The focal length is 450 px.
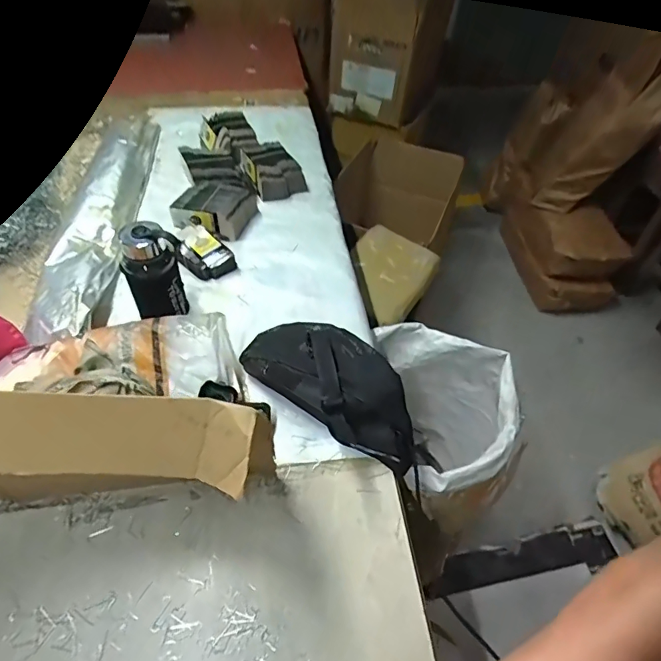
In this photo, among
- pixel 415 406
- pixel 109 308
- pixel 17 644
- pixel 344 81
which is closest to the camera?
pixel 17 644

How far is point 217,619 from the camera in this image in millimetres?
512

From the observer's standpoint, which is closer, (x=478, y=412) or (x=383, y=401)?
(x=383, y=401)

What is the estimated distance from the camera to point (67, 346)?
24.05 inches

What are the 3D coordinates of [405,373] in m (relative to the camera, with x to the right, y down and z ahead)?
(0.180, 0.102, 1.074)

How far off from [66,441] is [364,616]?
1.210ft

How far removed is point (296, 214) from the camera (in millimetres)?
1007

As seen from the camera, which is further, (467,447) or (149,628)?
(467,447)

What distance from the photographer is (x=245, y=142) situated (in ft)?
3.606

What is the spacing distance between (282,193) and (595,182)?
1.779 m

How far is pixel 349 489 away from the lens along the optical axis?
1.984ft

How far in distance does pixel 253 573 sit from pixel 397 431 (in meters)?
0.254

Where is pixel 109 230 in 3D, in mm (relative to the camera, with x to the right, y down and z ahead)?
(-433, -196, 885)

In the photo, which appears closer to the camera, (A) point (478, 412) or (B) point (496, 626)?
(A) point (478, 412)

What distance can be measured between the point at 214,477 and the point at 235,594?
20.5 cm

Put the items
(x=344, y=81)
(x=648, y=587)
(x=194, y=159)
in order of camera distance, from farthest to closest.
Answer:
(x=344, y=81)
(x=194, y=159)
(x=648, y=587)

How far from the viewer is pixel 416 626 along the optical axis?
0.506m

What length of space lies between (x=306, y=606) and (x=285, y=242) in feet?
2.164

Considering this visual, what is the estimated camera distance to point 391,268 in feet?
3.966

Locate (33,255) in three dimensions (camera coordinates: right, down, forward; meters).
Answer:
(-0.593, -0.149, 0.902)

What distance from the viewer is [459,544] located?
4.284 ft

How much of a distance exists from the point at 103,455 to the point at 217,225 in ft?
1.951

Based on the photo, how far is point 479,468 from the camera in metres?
0.714
